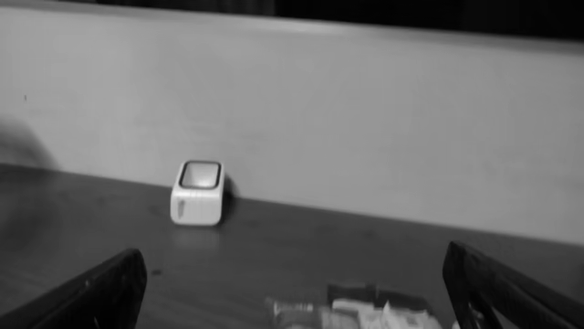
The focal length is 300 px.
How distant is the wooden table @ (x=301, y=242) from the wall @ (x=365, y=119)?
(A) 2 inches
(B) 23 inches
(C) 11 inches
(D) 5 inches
(C) 11 inches
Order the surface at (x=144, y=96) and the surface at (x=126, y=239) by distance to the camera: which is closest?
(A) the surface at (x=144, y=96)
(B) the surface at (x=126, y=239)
(B) the surface at (x=126, y=239)
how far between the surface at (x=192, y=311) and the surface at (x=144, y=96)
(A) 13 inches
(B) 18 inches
(B) 18 inches
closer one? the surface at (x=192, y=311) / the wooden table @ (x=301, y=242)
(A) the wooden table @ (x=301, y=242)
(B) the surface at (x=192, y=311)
(B) the surface at (x=192, y=311)
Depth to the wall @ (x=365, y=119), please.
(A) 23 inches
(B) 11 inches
(A) 23 inches
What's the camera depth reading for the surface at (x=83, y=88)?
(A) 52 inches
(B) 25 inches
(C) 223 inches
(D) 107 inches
(B) 25 inches
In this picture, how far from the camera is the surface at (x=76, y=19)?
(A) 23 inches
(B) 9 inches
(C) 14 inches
(A) 23 inches
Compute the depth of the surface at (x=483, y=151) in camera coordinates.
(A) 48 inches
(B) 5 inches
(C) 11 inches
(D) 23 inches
(D) 23 inches
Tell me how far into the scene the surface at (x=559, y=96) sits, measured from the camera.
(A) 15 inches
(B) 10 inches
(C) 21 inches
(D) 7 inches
(C) 21 inches
